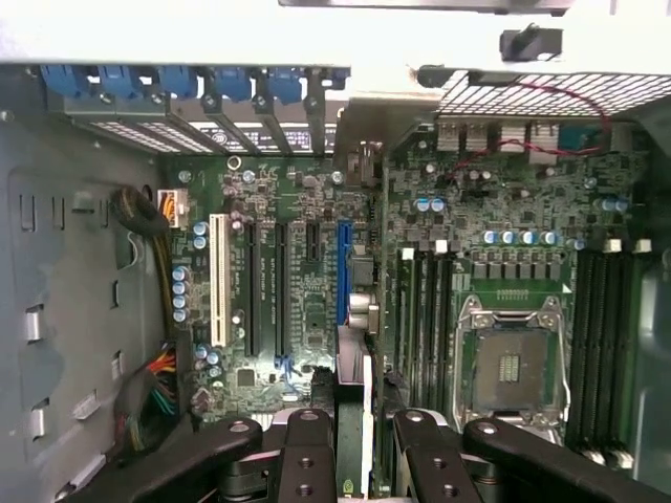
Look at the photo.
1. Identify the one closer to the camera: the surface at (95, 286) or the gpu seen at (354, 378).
The gpu seen at (354, 378)
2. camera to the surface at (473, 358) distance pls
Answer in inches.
11 in
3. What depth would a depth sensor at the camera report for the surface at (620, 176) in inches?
11 in
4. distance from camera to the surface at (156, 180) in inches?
10 in
